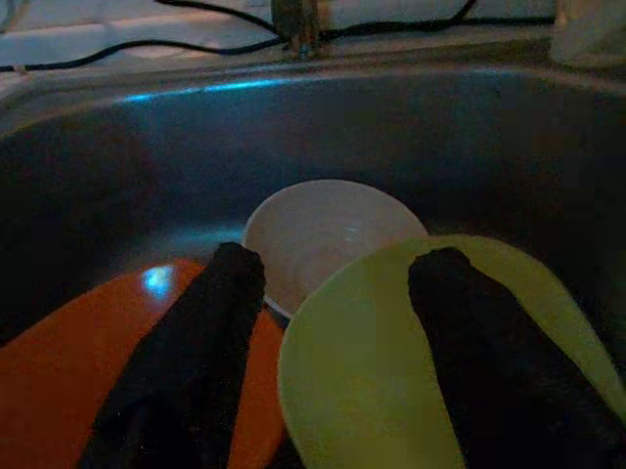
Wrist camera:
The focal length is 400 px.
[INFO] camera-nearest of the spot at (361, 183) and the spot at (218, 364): spot at (218, 364)
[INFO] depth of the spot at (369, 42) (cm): 37.9
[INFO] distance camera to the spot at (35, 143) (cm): 31.5
